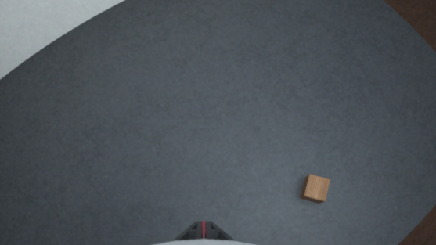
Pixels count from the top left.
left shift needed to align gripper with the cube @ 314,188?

nope

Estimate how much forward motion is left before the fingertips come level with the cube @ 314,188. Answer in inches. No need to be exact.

Something like 7 inches.

